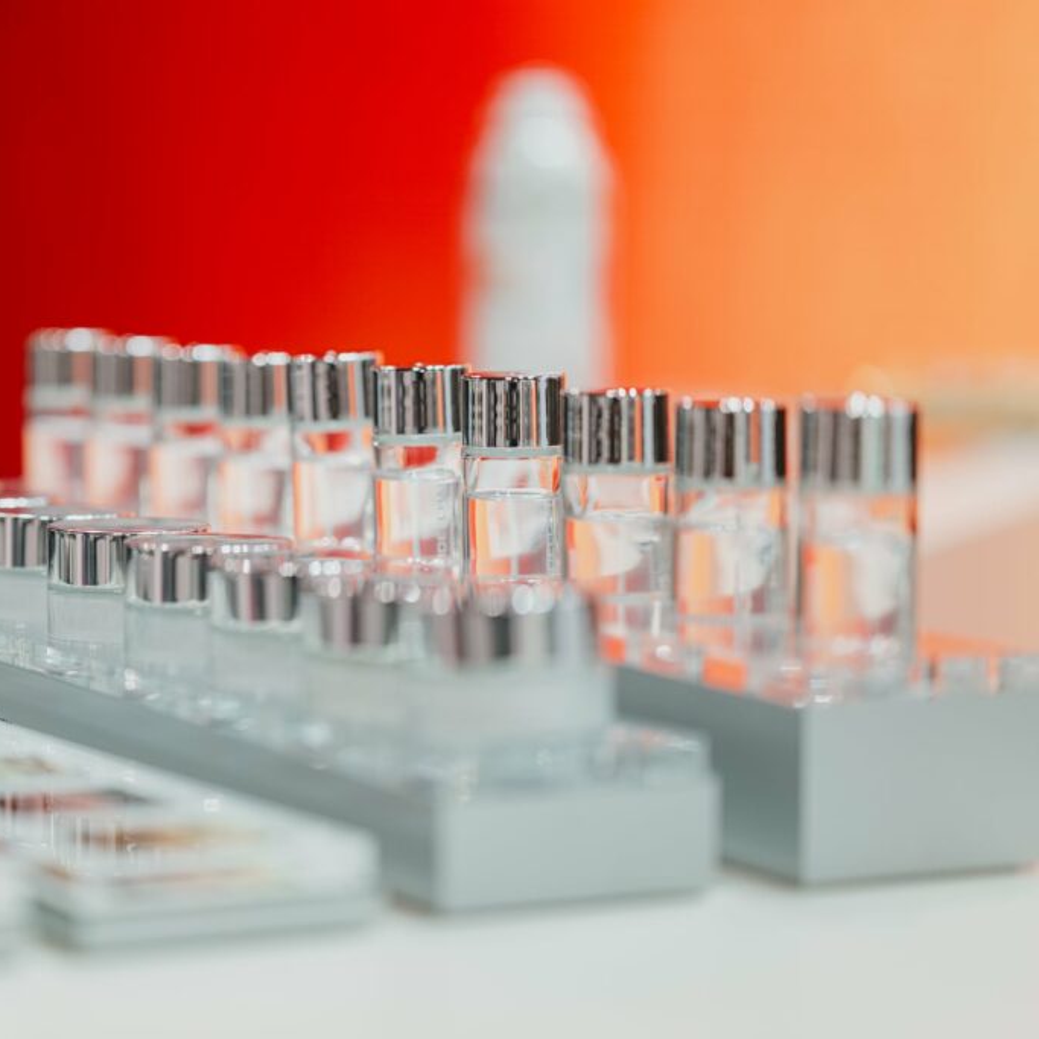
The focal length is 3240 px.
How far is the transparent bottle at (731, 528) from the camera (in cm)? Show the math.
Endpoints: (733, 396), (731, 657)
True size ~ 7.7 cm
Apparent size = sqrt((733 - 731)**2 + (657 - 396)**2) = 261 px
Depth = focal length * true size / apparent size = 3240 * 7.7 / 261 = 95.6 cm
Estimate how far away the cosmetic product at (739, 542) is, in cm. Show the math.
Endpoints: (732, 396), (732, 656)
True size ~ 7.7 cm
Apparent size = 656 - 396 = 260 px
Depth = focal length * true size / apparent size = 3240 * 7.7 / 260 = 96.0 cm
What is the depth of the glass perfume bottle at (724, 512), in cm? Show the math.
Endpoints: (733, 396), (731, 657)
True size ~ 7.7 cm
Apparent size = sqrt((733 - 731)**2 + (657 - 396)**2) = 261 px
Depth = focal length * true size / apparent size = 3240 * 7.7 / 261 = 95.6 cm
